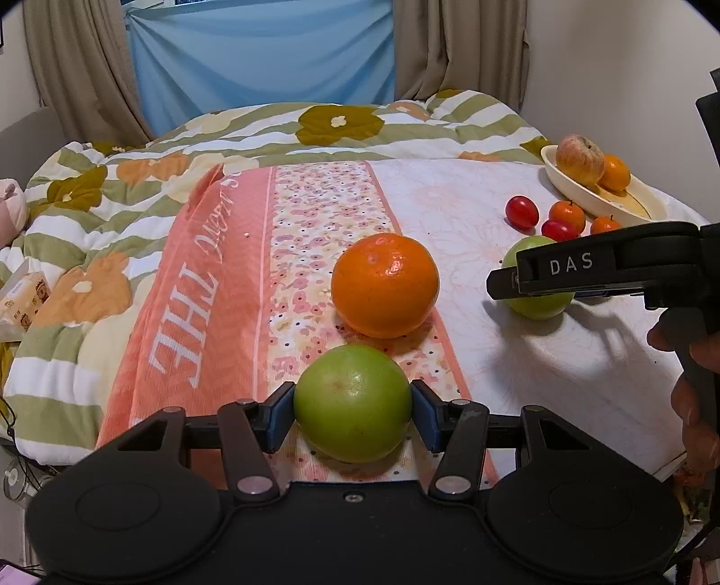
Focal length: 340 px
[request] To drag the orange at column 386, row 279 across to the green apple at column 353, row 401, does it go up or down in the image?
(1) up
(2) down
[reply] 2
[request] Does the green apple have a width below 3 centimetres?
(1) Yes
(2) No
[reply] 2
[request] Would the orange at column 386, row 279 be too wide for fingers opened to 9 centimetres?
(1) No
(2) Yes
[reply] 1
